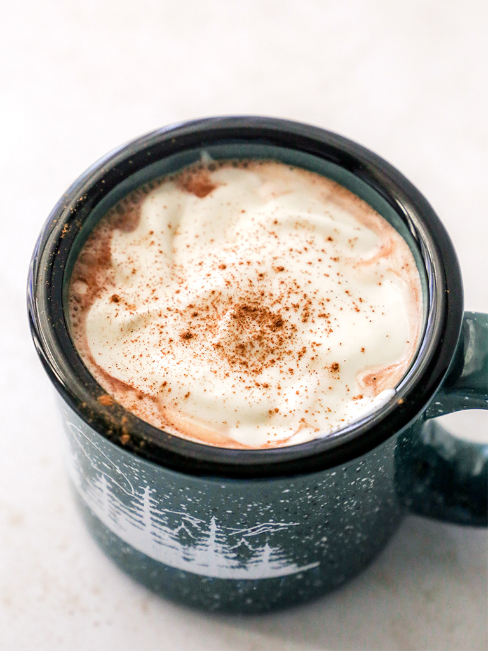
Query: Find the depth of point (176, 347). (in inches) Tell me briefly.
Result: In this image, the depth of point (176, 347) is roughly 10.4 in.
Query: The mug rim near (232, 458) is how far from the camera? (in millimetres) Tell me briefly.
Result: The z-distance from the camera to the mug rim near (232, 458) is 236 mm.
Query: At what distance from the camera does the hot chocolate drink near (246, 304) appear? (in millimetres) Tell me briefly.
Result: The hot chocolate drink near (246, 304) is at a depth of 271 mm.
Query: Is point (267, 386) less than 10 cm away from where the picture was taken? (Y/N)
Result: N
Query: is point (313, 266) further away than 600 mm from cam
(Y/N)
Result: N
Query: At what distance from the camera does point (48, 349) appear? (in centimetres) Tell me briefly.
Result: The camera is separated from point (48, 349) by 24.7 cm.
